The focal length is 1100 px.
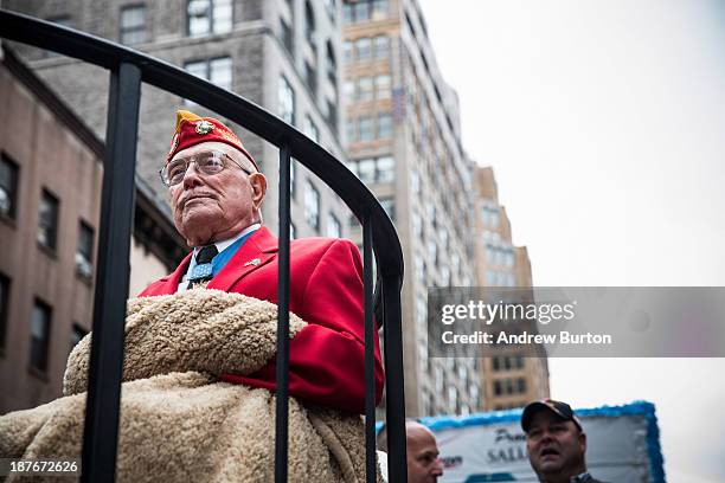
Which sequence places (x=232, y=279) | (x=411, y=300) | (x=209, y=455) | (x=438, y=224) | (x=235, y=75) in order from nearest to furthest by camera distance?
(x=209, y=455) → (x=232, y=279) → (x=235, y=75) → (x=411, y=300) → (x=438, y=224)

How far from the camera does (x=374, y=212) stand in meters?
2.77

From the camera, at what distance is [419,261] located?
190 feet

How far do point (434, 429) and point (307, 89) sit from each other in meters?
28.2

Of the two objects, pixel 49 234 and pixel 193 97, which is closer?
pixel 193 97

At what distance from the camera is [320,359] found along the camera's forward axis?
252 centimetres

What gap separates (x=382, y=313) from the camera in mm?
3049

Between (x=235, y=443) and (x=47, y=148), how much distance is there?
2311 centimetres

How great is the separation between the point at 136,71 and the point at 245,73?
33.3 metres

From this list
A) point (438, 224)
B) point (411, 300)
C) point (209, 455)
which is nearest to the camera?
point (209, 455)

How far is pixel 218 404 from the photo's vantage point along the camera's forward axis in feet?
7.50

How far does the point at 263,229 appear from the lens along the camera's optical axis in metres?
3.20

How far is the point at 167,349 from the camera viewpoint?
2420 millimetres

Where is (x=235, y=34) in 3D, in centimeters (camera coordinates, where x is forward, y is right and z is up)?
(3569, -414, 673)

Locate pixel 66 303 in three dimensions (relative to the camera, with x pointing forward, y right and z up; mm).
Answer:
(24688, -6653, -1400)

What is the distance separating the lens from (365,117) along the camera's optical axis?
6500 cm

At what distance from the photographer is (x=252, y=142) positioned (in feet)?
109

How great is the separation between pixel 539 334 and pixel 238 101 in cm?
910

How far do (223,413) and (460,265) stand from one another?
7476cm

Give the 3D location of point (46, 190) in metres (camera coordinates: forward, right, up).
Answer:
(24.05, -6.92, 1.13)

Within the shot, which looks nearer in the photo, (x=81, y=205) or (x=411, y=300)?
(x=81, y=205)

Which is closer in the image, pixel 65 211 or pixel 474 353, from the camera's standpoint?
pixel 65 211

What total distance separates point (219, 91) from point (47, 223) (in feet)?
75.0
